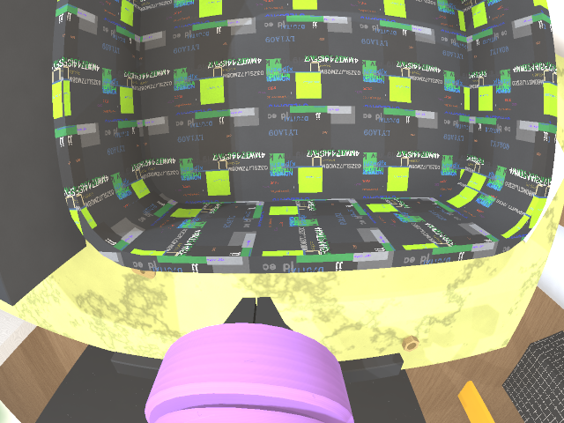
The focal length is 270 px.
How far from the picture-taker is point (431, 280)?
18.3 centimetres

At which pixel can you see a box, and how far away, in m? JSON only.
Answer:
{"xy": [8, 145], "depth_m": 0.091}

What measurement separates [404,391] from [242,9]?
2.043 feet

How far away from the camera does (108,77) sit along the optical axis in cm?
10.6

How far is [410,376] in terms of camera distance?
1.101m

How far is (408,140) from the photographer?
14.8 centimetres

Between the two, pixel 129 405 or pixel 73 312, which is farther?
pixel 129 405

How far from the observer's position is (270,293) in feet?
0.610

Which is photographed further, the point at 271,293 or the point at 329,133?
the point at 271,293

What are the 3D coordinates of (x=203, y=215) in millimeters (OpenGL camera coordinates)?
(-42, -2, -142)

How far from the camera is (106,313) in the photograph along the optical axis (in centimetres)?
19.9

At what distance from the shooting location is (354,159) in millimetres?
153

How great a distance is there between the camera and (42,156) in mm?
120

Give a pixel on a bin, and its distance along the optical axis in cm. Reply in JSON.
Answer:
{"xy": [303, 130], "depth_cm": 14.8}

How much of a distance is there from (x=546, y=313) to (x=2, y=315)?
319.4 cm

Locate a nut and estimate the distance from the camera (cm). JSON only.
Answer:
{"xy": [410, 344], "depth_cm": 20.4}

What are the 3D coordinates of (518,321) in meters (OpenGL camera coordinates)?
(0.258, -0.119, -0.204)

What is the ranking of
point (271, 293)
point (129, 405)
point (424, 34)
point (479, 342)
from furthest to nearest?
point (129, 405), point (479, 342), point (271, 293), point (424, 34)

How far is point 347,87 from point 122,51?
127mm

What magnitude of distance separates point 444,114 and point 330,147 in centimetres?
7.7
